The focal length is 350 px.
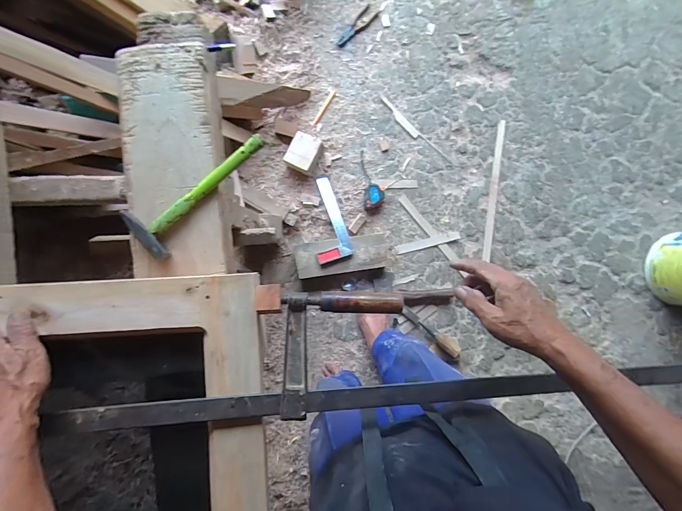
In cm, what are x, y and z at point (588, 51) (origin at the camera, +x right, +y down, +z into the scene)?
(87.9, -72.5, 123.3)

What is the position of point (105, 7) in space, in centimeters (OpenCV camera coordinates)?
(-64.1, -67.6, 94.5)

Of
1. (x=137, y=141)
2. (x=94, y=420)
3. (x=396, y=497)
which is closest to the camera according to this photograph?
(x=396, y=497)

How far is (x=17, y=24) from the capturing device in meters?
0.93

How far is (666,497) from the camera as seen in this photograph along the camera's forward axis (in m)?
0.31

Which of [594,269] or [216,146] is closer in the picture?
[216,146]

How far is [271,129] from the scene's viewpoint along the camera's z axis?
1201mm

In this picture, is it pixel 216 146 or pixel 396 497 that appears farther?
pixel 216 146

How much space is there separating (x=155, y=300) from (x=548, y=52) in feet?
4.87

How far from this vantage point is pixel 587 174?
1238mm

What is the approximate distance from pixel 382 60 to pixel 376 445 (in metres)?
1.25

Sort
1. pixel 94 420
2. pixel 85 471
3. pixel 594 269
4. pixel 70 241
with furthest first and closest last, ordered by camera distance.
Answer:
pixel 594 269 > pixel 70 241 > pixel 85 471 > pixel 94 420

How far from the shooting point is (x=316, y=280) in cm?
119.5

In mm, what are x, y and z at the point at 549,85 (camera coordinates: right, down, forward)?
(746, -608, 1240)

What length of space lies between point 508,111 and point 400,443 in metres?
1.23

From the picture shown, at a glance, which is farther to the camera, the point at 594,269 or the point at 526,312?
the point at 594,269

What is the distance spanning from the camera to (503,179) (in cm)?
124.1

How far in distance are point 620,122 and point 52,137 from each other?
1.75m

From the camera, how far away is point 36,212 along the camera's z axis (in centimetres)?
93.0

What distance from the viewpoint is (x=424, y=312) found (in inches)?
48.40

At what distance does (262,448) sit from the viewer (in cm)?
45.6

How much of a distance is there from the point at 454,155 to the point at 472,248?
1.115 ft

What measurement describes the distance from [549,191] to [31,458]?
1.44m
